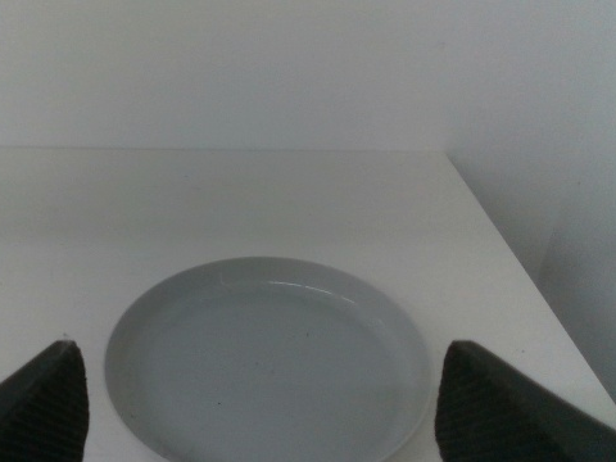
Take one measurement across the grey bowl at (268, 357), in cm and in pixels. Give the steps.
Physical size ≈ 18.7 cm
Opposite edges: (105, 359), (430, 359)
Size in pixels = 430 − 105 = 325 px
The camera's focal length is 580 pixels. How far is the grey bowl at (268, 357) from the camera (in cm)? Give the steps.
Distance from the camera = focal length × physical size / size in pixels = 580 × 18.7 / 325 = 33.4 cm
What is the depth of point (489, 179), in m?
0.642
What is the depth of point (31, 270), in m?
0.431
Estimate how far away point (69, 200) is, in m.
0.522
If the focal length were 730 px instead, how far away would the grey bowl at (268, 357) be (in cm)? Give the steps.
Distance from the camera = focal length × physical size / size in pixels = 730 × 18.7 / 325 = 42.0 cm
